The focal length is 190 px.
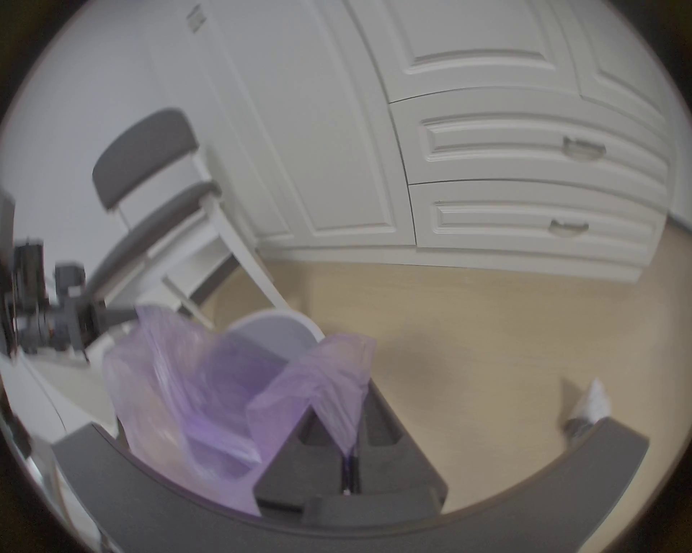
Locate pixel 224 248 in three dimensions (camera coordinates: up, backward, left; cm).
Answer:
(16.7, -95.6, 70.1)

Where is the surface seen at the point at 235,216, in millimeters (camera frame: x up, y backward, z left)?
(290, -780, 518)

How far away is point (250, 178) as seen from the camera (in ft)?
1.89

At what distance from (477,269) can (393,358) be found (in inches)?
13.96

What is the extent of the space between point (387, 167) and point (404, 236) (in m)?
0.20

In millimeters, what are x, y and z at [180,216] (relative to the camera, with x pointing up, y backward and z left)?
(95, -223, 257)

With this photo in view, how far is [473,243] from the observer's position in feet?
1.38

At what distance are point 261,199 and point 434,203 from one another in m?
0.58

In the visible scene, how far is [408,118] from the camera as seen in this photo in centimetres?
29.1

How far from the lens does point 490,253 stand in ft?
1.38

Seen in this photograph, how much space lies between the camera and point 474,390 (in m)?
0.27

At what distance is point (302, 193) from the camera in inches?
21.42

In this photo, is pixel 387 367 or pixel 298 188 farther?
pixel 298 188

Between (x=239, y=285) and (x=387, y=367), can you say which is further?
(x=239, y=285)

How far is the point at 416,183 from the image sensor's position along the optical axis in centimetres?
38.4

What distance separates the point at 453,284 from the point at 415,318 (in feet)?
0.50

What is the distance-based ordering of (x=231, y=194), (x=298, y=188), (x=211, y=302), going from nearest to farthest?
(x=298, y=188), (x=231, y=194), (x=211, y=302)

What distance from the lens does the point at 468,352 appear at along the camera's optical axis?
0.33 meters

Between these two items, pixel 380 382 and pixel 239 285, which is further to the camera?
pixel 239 285

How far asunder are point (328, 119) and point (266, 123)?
20.1cm

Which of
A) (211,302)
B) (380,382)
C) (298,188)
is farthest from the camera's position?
(211,302)

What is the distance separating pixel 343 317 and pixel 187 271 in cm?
86.9

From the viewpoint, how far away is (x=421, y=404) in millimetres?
292
